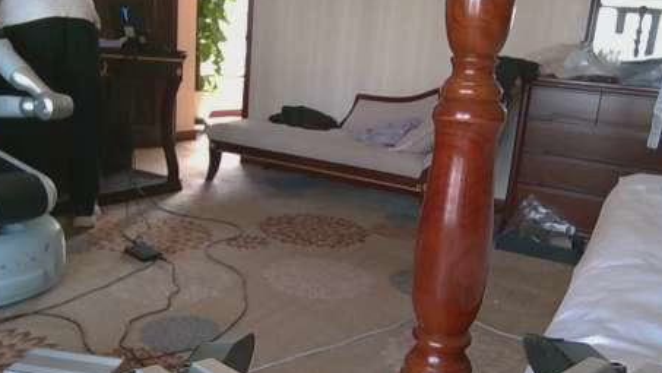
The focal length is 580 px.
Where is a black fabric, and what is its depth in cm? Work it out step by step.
Pixel: (297, 116)
Edges: (279, 112), (336, 123)
Span in the image = sqrt((336 - 279)**2 + (123 - 112)**2) = 58 px
Real span ~ 41.4 cm
Distance from the camera = focal length * real span / span in the image = 580 * 41.4 / 58 = 414.0 cm
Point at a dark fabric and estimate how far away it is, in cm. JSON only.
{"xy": [56, 44], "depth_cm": 226.6}
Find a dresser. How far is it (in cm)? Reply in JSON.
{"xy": [582, 132], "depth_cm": 299.9}
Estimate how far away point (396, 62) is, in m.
3.855
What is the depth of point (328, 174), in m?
3.393
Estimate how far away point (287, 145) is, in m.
3.456
